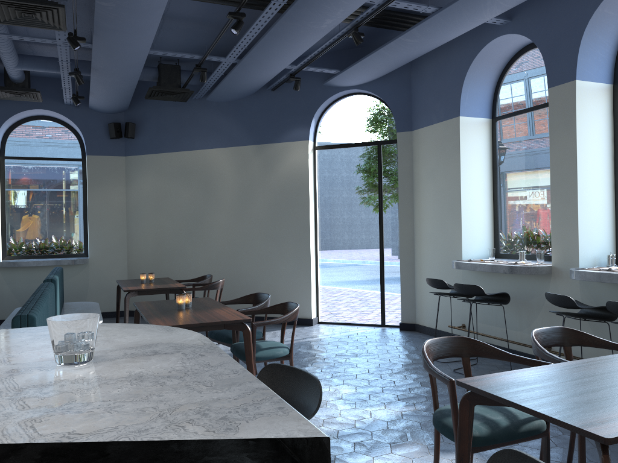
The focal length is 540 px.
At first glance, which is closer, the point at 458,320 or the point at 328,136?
the point at 458,320

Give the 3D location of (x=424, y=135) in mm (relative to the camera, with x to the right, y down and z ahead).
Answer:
(1490, -1234, 6902)

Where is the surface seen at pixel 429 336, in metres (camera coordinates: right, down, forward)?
(1.53, 1.33, 6.82)

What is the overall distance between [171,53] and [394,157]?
3220mm

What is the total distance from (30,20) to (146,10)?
1.14m

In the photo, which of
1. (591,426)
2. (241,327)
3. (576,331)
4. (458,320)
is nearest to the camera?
(591,426)

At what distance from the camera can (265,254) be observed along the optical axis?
26.2 feet

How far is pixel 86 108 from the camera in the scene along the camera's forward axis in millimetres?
8730

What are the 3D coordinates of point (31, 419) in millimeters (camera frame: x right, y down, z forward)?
(-433, 294, 836)

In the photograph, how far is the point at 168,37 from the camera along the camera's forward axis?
271 inches

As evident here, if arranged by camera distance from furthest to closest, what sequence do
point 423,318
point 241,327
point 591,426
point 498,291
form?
point 423,318 > point 498,291 > point 241,327 > point 591,426

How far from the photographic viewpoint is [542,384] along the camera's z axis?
2.11 m

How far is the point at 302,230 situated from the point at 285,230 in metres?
0.28

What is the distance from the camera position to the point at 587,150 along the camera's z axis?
15.9ft

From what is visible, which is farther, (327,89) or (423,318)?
(327,89)

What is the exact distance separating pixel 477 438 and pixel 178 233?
22.6 ft

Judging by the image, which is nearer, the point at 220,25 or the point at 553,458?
the point at 553,458

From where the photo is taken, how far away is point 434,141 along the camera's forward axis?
6716 mm

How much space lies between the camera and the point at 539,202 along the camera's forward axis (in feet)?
19.1

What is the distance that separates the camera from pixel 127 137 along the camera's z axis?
8854mm

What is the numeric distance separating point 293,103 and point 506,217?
341 centimetres

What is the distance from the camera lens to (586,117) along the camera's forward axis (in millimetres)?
4842

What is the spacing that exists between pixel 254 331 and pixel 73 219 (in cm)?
637
